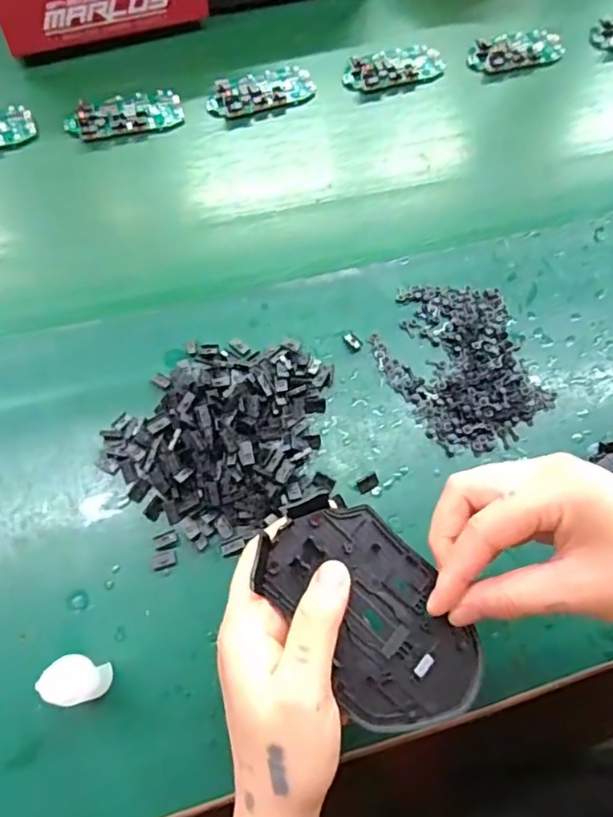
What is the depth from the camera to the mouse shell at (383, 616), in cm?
26.6
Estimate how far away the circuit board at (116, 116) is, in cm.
48.6
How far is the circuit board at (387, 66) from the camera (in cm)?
53.6
